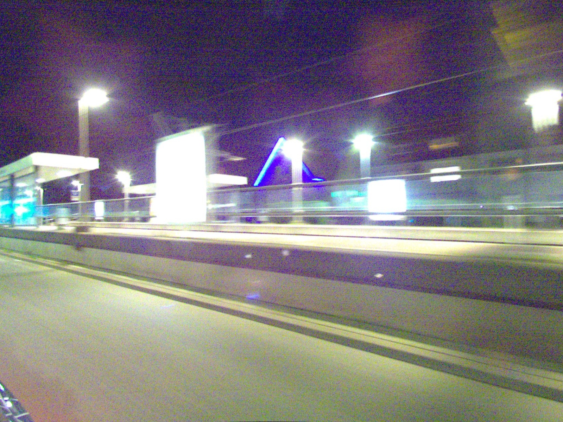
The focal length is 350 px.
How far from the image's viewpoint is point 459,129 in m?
33.8

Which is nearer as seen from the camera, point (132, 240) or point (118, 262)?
point (132, 240)

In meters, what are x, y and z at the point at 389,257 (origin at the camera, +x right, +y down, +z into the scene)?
(1.25, 0.53, 4.12)

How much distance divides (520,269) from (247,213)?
12.5 feet

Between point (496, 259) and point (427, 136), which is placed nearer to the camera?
point (496, 259)

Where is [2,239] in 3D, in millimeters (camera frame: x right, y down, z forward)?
(-12806, 1268, 15788)

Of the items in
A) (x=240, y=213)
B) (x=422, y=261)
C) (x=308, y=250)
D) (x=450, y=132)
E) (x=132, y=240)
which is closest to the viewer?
(x=422, y=261)

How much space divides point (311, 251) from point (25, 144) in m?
84.1

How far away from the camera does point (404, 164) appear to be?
34.7m

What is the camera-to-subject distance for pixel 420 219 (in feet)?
65.6

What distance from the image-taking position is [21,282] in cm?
800

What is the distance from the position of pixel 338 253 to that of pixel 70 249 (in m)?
9.54

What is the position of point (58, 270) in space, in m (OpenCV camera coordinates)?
(-6.29, 1.63, 9.72)

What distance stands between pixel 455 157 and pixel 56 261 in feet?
103

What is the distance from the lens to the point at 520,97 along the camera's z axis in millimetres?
3735

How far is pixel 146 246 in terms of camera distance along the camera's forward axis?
297 inches

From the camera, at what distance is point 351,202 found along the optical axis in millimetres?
26495

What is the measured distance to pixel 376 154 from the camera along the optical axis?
37776mm

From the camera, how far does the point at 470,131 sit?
3307 centimetres

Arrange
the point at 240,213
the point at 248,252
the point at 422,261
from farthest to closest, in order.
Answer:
the point at 240,213 > the point at 248,252 > the point at 422,261

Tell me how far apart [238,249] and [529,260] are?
388 centimetres

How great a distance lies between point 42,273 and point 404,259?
956 centimetres

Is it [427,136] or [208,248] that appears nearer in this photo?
[208,248]
